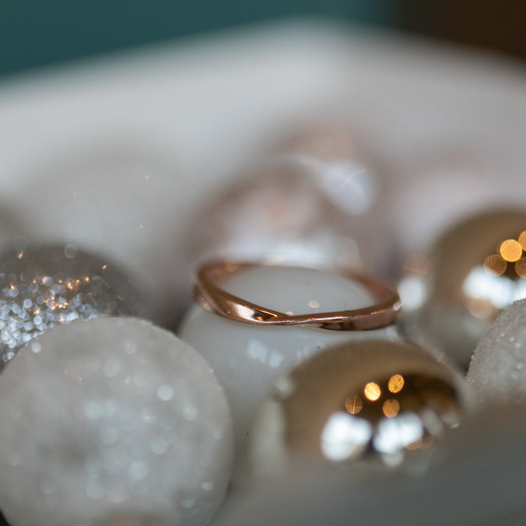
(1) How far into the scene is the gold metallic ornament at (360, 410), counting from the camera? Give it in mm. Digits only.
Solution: 105
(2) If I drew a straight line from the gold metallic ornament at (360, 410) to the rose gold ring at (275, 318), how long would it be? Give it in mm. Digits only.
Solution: 16
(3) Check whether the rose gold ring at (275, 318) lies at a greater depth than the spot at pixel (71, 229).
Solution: no
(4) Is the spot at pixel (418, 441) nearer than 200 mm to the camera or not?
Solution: yes
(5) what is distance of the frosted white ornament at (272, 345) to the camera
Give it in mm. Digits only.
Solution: 117
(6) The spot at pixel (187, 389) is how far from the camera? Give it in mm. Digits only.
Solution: 106
